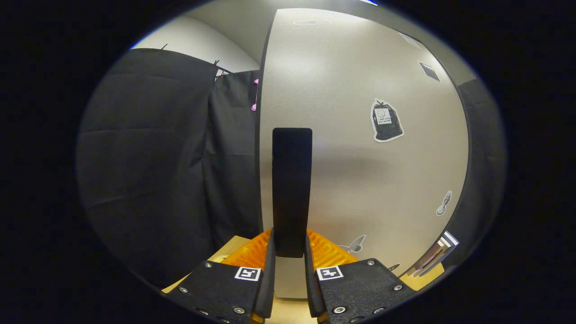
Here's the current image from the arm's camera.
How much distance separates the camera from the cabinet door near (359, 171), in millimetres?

139

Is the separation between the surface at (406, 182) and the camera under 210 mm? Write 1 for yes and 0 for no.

1

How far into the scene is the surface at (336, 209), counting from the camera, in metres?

0.147

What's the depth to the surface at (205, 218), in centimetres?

99.5

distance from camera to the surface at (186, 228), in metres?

0.763

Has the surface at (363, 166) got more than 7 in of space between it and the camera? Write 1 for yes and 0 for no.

0

